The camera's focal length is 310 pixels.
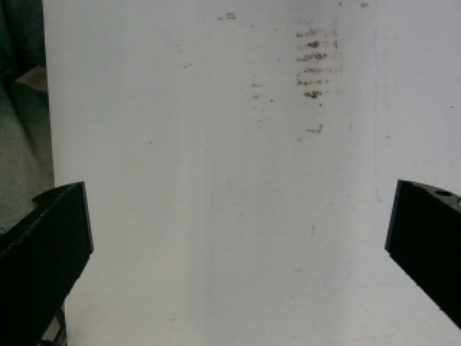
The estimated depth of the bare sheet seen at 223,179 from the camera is 29 centimetres.
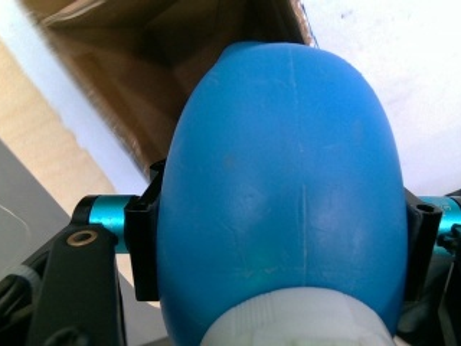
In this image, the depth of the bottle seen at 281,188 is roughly 7 centimetres.
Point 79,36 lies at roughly 15 centimetres from the camera.
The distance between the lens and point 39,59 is 30 centimetres.
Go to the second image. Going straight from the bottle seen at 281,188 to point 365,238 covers 2 centimetres.
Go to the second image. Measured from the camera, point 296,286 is 6 centimetres away.
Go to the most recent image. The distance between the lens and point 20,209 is 39 centimetres.
